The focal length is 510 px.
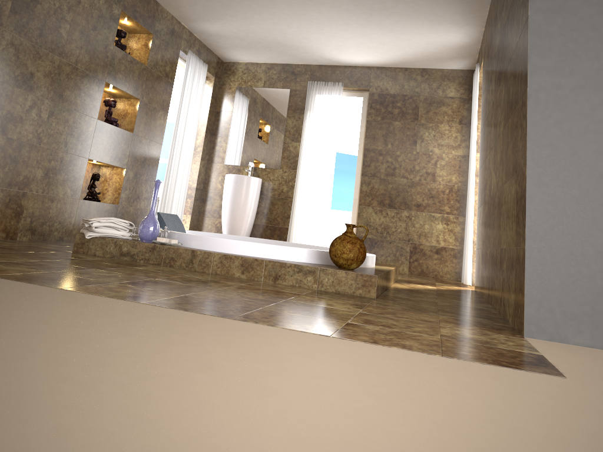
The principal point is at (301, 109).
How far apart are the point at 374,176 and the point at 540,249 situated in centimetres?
406

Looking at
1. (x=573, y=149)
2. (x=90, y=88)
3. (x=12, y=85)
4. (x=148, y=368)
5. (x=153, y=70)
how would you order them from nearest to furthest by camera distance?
(x=148, y=368)
(x=573, y=149)
(x=12, y=85)
(x=90, y=88)
(x=153, y=70)

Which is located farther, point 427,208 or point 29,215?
point 427,208

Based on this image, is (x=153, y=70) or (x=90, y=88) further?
(x=153, y=70)

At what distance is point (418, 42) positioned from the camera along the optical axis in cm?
564

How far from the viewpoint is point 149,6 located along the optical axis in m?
5.26

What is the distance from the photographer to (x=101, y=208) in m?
4.69

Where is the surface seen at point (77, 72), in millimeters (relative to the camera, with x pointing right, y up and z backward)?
(-1885, 306, -4281)

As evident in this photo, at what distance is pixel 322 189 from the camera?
6283 millimetres

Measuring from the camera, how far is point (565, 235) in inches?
84.2

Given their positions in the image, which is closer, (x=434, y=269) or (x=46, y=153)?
(x=46, y=153)

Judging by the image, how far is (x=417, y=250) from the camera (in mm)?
5860

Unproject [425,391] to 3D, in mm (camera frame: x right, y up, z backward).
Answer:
(268, -611, -1100)

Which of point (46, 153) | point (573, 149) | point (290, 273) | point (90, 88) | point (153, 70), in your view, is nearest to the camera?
point (573, 149)

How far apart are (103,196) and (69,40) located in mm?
1649

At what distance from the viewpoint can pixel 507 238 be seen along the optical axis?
2.68 m

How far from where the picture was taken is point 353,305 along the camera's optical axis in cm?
241

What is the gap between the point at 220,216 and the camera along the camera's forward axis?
654 cm

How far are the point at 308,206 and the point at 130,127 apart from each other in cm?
238

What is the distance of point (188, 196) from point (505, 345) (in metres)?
5.18

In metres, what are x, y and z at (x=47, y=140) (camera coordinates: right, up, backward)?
(-1.99, -0.25, -4.00)

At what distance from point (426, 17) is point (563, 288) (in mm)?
3354

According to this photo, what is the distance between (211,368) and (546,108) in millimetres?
1854
